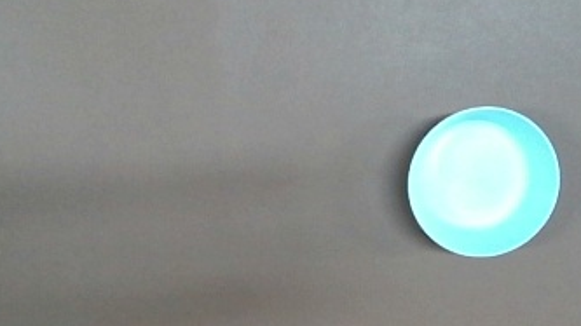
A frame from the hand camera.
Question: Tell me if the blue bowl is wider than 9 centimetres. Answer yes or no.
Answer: yes

